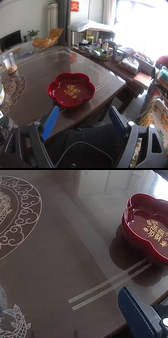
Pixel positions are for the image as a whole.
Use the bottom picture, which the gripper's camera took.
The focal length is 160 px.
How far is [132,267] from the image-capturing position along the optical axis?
0.996ft

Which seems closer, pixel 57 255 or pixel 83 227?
pixel 57 255

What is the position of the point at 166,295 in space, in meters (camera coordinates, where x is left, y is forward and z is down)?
(-0.163, 0.287, 0.082)

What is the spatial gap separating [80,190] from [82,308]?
29.7cm

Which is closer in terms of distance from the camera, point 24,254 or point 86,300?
point 86,300

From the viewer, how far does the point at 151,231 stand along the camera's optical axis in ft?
1.10

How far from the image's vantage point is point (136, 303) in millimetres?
96

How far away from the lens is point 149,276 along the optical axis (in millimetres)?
298

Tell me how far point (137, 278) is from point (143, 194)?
0.19 meters

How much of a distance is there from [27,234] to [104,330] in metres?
0.22

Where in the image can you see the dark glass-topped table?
(53,224)

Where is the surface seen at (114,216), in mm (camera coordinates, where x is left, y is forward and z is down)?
(-73, 372, -84)

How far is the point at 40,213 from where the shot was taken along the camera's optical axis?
0.34 meters

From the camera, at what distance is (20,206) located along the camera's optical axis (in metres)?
0.35

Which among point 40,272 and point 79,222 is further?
point 79,222

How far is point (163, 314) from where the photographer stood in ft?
0.73

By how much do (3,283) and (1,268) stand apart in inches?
1.12

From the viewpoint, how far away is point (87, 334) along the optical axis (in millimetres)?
226
